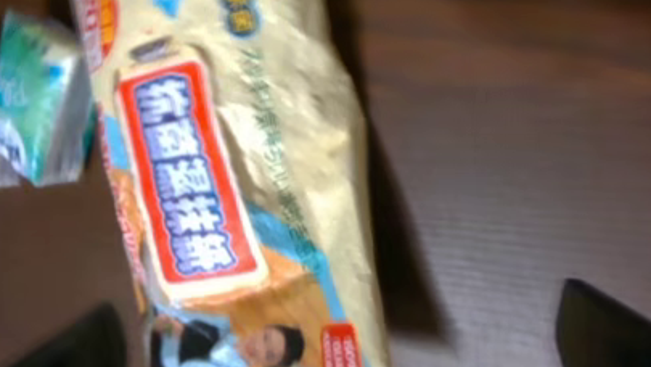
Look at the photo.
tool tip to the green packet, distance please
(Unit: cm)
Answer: around 20.8 centimetres
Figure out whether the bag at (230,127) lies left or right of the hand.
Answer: left
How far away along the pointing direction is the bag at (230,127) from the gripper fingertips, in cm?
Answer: around 11.0 centimetres
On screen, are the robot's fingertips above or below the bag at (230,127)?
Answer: below
